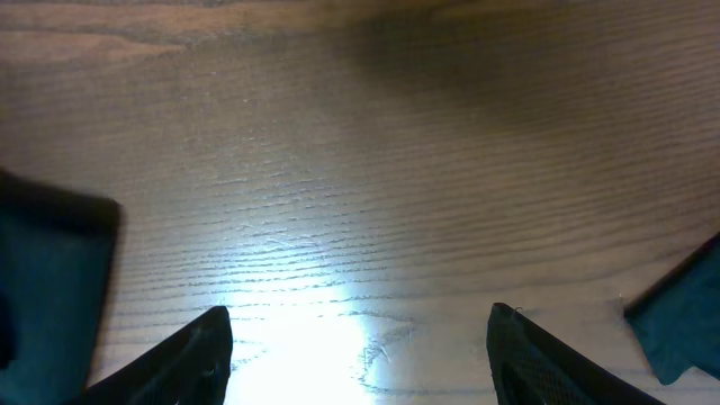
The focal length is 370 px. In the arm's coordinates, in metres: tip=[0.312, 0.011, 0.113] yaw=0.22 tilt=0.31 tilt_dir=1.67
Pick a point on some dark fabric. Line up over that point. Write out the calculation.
Dark fabric: pixel (673, 316)
Where the gripper would land: (349, 234)
Error right in the picture ≈ 0.204 m
Error up in the picture ≈ -0.052 m
Picture right, in the arm's axes = (cos(yaw), sin(yaw)) = (cos(0.22), sin(0.22)) = (0.976, 0.218)
Picture up, in the arm's axes = (-sin(yaw), cos(yaw)) = (-0.218, 0.976)
Move = error right × picture right + error up × picture up = 0.204 × (0.976, 0.218) + (-0.052) × (-0.218, 0.976) = (0.210, -0.006) m
Target = tip + move = (0.312, 0.011) + (0.210, -0.006) = (0.522, 0.005) m
Length of the move = √(0.210² + (-0.006)²) = 0.210 m
Lined up already (within 0.02 m)? 0.210 ≥ 0.02, so no
